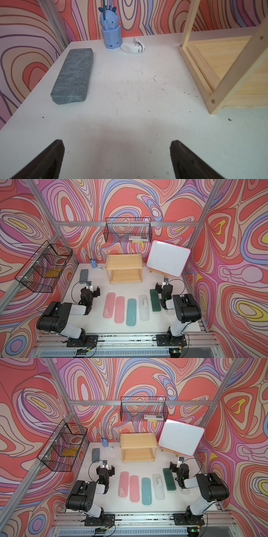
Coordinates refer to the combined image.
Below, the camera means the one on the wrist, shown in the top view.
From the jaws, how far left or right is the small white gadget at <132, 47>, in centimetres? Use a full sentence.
To be in line with the small white gadget at <132, 47>, the fingertips should slide 4.1 centimetres to the right.

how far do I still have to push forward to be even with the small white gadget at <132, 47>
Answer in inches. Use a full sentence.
The along-axis distance from the fingertips to the small white gadget at <132, 47> works out to 10.2 inches.

